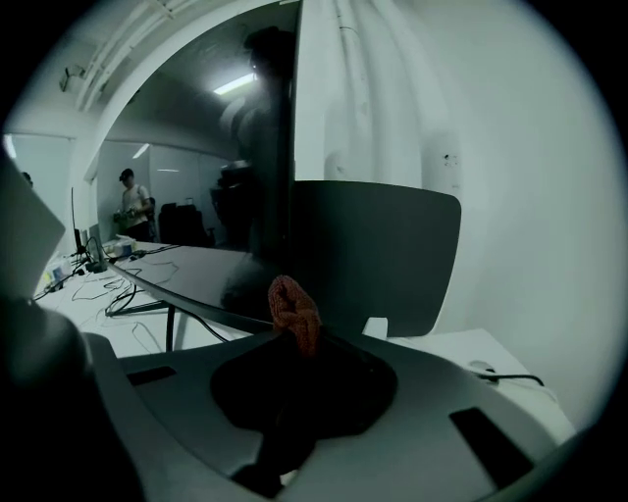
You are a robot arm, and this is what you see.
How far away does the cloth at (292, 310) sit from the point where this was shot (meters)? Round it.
0.10

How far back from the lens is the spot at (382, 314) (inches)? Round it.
8

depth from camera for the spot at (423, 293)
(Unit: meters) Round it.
0.18

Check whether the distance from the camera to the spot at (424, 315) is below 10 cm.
no

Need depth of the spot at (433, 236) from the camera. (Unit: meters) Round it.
0.16

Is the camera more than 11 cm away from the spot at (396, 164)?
yes

